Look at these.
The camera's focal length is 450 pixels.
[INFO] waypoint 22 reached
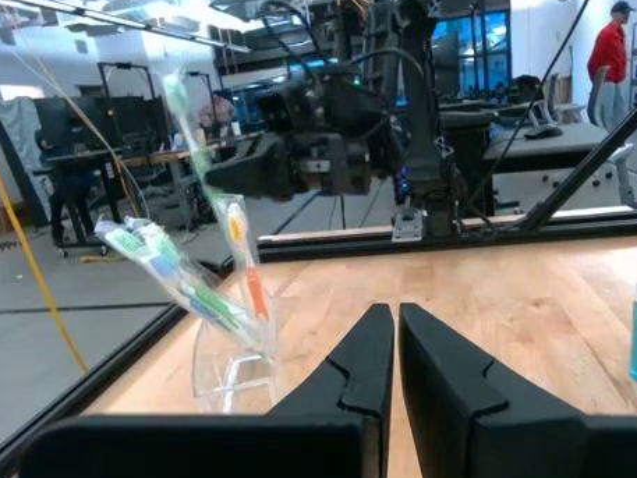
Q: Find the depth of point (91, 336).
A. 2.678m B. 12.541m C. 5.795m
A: A
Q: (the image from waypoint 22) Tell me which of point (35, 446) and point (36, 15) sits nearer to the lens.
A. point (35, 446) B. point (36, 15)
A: A
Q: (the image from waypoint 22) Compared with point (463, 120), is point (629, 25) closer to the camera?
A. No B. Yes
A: A
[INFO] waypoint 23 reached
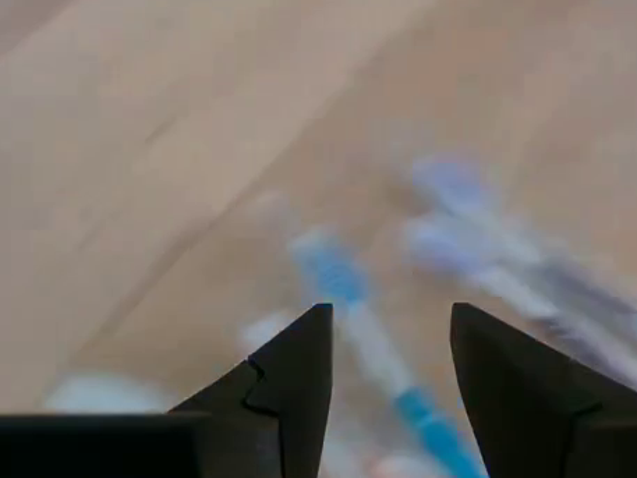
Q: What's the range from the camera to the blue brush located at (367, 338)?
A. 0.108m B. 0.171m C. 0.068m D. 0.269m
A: B
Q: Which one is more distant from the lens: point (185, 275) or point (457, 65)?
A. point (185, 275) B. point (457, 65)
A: B
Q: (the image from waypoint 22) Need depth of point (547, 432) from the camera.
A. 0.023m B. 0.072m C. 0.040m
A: C
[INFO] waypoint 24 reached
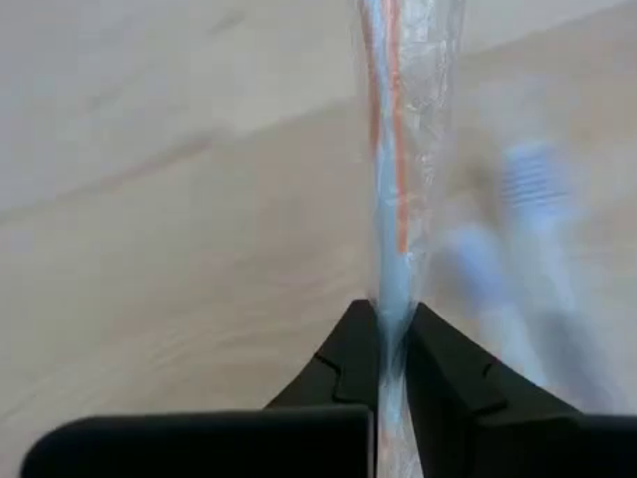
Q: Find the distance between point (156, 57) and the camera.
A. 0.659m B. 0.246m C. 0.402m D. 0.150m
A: D
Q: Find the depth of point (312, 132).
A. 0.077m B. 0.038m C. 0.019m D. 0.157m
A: D
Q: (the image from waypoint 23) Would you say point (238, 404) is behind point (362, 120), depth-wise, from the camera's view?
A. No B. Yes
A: A
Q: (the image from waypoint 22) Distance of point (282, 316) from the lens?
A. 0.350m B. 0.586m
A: B
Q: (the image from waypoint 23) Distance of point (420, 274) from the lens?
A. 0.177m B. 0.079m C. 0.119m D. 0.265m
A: A
